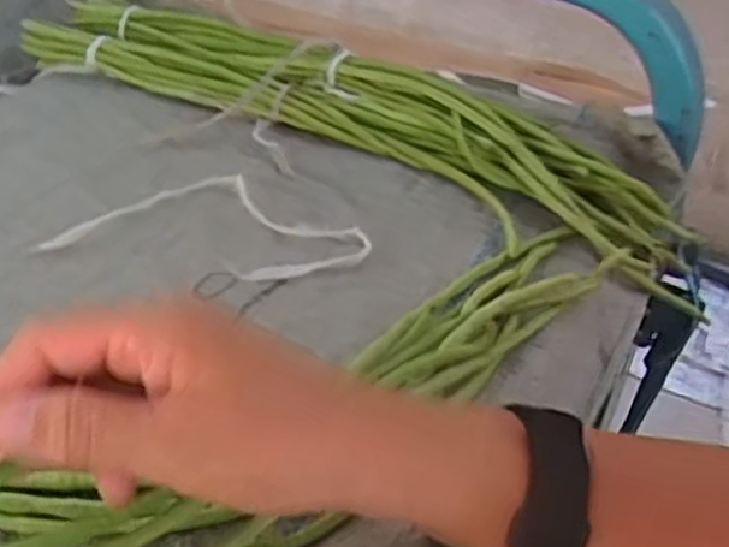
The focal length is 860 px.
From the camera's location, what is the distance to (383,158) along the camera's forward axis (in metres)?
0.59

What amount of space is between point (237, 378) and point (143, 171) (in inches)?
12.83

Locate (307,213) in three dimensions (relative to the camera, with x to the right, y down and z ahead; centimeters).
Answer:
(-3.4, -3.6, 51.2)

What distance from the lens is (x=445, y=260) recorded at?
0.49 metres

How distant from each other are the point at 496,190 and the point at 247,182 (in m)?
0.15

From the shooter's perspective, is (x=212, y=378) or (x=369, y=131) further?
(x=369, y=131)

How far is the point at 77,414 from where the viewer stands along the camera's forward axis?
25.5 cm

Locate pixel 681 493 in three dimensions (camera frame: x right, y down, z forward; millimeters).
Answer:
(113, 78, 313)

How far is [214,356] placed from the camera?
264 mm

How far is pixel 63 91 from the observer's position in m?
0.65

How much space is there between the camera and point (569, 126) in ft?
2.11

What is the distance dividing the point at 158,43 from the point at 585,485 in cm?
50.3

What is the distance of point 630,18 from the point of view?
571 millimetres

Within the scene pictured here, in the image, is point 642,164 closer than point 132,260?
No

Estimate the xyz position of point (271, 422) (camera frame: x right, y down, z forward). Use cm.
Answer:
(-2.8, 4.4, 25.7)

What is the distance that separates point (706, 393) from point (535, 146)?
1334 mm

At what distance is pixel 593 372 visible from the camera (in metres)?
0.44

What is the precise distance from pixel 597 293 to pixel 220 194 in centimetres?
23.0

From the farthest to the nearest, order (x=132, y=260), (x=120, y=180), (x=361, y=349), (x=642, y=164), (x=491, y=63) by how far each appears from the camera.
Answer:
(x=491, y=63) > (x=642, y=164) > (x=120, y=180) > (x=132, y=260) > (x=361, y=349)

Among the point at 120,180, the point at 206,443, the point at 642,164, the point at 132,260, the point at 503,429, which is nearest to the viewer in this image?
the point at 206,443

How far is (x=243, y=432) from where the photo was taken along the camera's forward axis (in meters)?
0.26

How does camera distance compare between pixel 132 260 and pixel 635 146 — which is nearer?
pixel 132 260

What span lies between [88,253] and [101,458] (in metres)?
0.24
